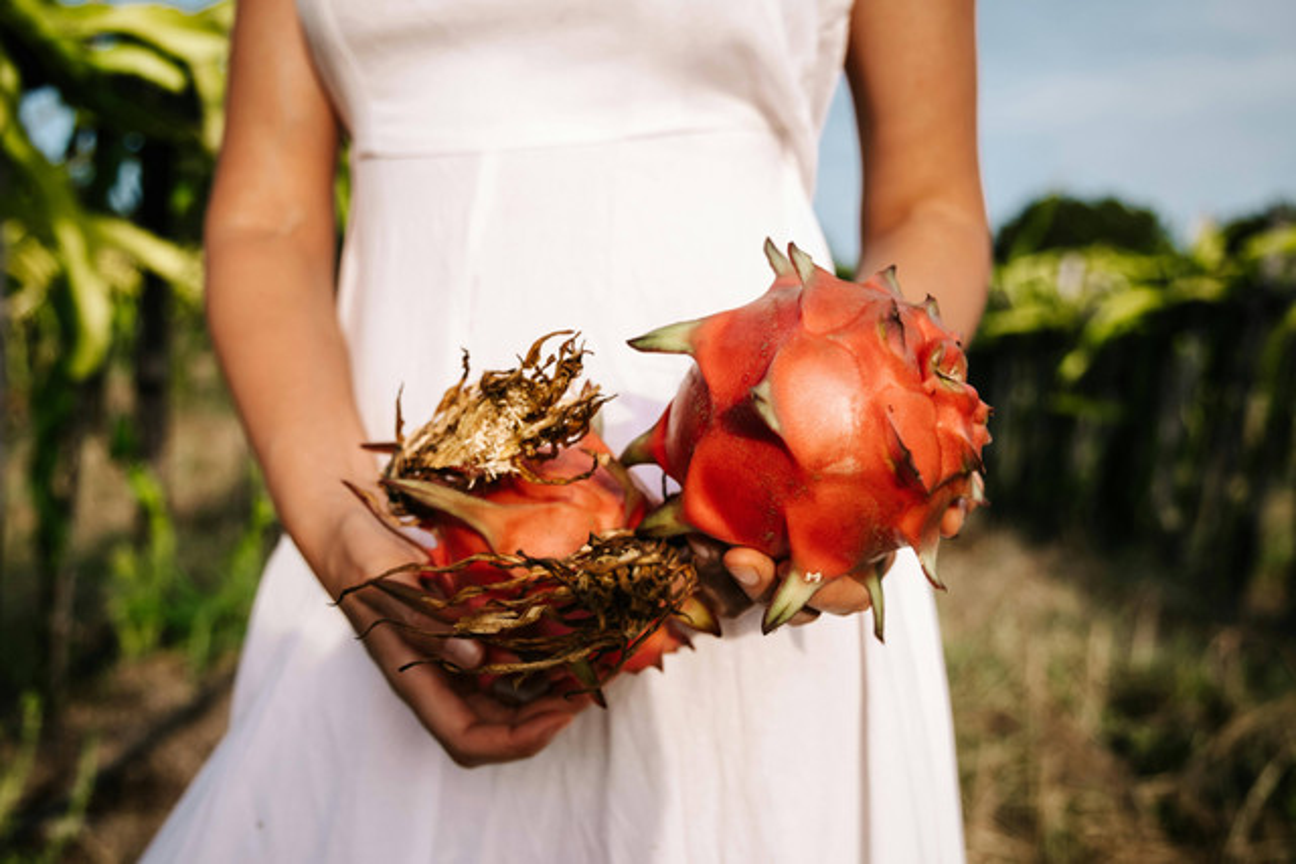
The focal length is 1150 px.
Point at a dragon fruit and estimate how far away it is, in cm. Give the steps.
Pixel: (821, 432)
Endpoints: (630, 342), (983, 480)
Span in pixels = √((983 - 630)² + (480 - 342)²) = 379 px
True span ≈ 12.5 cm
Distance = focal length · true span / span in pixels = 1150 · 12.5 / 379 = 37.9 cm
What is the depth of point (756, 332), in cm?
39.0
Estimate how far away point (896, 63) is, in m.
0.538
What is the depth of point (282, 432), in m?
0.524
